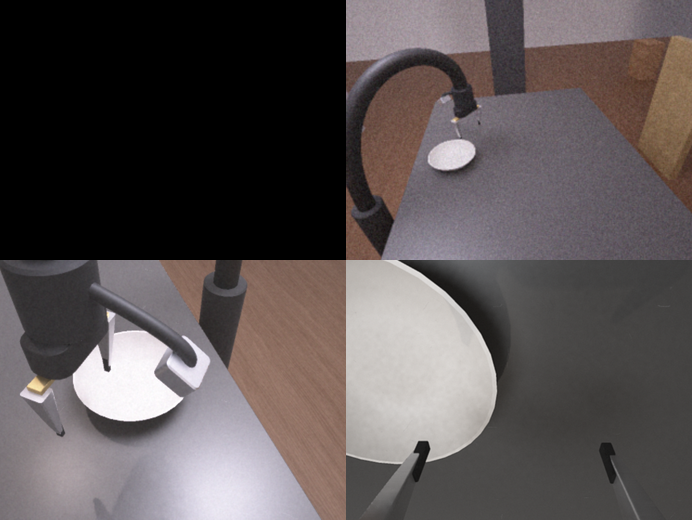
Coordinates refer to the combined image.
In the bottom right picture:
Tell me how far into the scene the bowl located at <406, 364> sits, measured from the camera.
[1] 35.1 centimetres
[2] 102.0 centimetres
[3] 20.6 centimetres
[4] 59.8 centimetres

3

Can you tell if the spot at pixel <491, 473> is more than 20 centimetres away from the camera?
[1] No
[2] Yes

2

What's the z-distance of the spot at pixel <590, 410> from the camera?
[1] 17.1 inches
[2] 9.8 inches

2

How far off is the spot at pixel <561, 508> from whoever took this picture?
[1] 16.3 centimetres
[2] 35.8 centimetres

2

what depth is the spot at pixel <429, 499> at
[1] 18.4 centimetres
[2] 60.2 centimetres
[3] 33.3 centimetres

3

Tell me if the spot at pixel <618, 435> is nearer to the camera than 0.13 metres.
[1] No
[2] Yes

1

